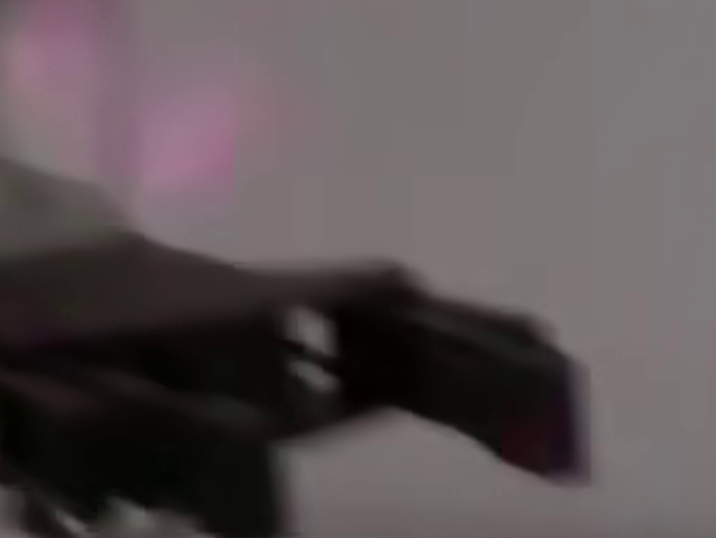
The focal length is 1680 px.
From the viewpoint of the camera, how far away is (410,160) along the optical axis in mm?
764

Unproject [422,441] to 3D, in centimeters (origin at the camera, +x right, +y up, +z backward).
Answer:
(2.9, -8.0, -79.6)

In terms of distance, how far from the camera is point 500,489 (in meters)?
0.804

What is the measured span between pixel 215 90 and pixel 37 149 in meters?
0.083

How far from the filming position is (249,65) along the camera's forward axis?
740 mm

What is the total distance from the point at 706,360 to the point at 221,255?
0.766ft

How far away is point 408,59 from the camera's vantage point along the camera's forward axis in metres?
0.753

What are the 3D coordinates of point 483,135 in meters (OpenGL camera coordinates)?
(0.057, 0.061, -0.767)

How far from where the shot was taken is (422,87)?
75.7cm

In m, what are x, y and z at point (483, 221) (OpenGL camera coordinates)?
(0.057, 0.022, -0.776)

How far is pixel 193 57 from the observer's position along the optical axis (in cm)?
73.4

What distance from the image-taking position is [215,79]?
0.739m

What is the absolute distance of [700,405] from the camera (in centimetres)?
81.2

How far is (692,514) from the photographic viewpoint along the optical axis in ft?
2.692
